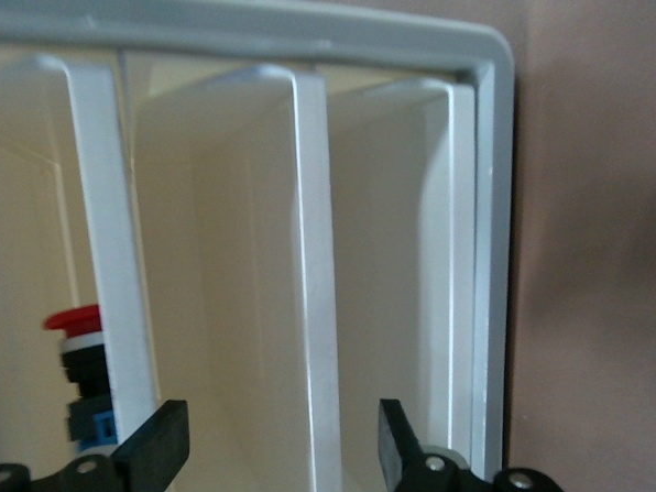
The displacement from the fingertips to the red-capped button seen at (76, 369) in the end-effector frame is 8.5 centimetres left, 2.0 centimetres up and 1.2 centimetres forward.
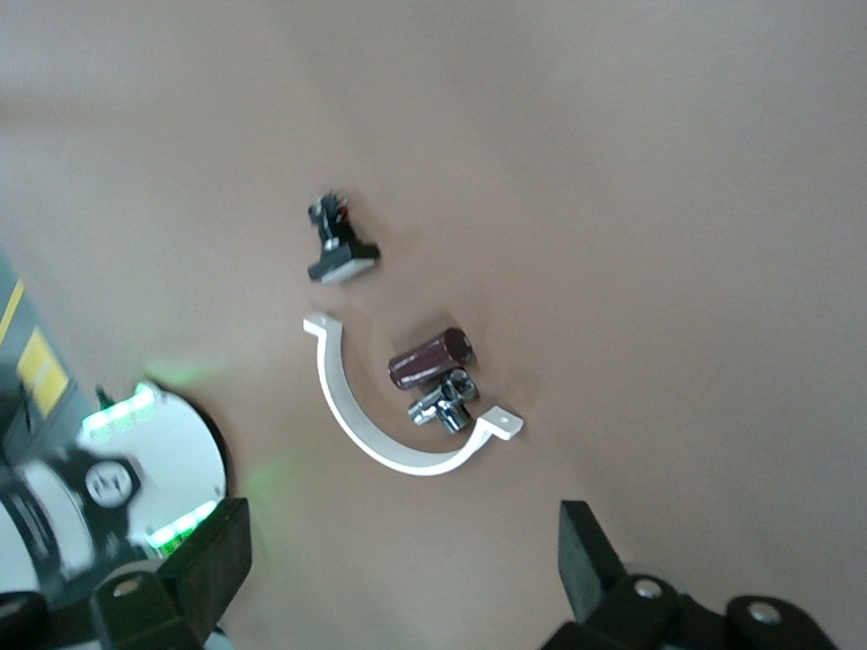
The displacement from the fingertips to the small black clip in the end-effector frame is 6.4 centimetres left, 10.1 centimetres up and 23.7 centimetres forward.
